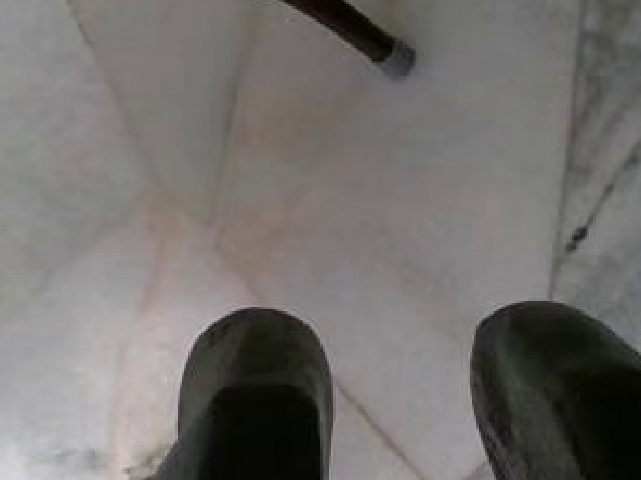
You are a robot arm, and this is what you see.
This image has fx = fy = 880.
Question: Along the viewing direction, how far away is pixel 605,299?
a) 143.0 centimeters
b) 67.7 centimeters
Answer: b) 67.7 centimeters

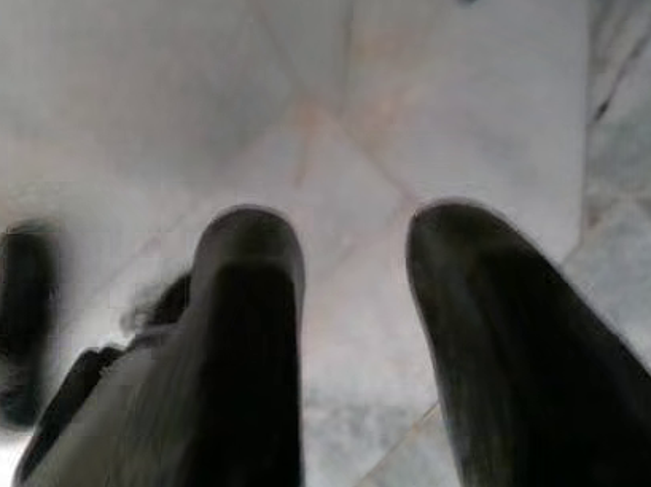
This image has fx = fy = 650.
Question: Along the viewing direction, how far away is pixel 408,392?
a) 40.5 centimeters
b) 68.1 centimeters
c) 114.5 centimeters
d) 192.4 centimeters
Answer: b) 68.1 centimeters

